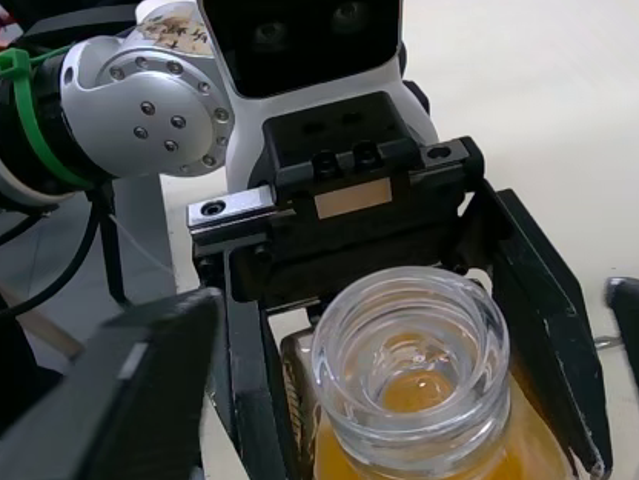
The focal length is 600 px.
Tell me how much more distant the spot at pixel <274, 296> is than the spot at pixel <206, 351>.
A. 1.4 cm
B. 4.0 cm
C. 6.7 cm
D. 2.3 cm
C
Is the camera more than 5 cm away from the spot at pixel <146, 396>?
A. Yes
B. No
A
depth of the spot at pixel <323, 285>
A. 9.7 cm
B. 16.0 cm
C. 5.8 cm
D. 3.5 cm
B
